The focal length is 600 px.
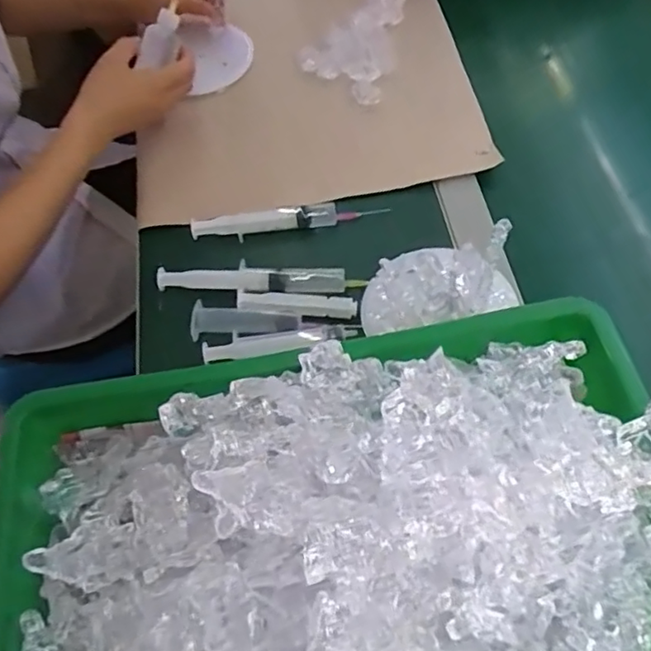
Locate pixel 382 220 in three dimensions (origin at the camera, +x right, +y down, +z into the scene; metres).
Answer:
(0.057, -0.103, 0.589)

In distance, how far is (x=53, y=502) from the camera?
1.278 ft

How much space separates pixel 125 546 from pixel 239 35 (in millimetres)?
614

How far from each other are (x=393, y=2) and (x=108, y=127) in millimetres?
370

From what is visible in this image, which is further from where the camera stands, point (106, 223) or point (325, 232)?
point (106, 223)

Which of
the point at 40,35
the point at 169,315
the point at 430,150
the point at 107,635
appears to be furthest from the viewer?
the point at 40,35

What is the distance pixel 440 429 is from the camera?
0.350 meters

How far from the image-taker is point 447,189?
1.958 feet

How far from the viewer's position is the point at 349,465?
1.176ft

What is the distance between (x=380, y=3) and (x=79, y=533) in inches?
25.41

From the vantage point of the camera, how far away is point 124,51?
23.19 inches

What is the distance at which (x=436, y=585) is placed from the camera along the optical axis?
1.032ft

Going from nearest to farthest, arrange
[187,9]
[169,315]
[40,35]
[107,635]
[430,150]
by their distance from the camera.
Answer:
1. [107,635]
2. [169,315]
3. [430,150]
4. [187,9]
5. [40,35]

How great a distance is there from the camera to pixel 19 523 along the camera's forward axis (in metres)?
0.379

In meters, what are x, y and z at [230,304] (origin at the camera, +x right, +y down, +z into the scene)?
(-0.085, -0.019, 0.533)

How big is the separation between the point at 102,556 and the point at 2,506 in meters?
0.073

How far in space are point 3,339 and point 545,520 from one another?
25.01 inches

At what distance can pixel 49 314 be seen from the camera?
685 mm

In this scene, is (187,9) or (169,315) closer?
(169,315)

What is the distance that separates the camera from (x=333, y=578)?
318 millimetres

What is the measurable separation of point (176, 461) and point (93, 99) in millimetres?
347

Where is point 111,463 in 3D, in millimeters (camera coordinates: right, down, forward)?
(-147, 95, 409)

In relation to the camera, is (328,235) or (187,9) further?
(187,9)
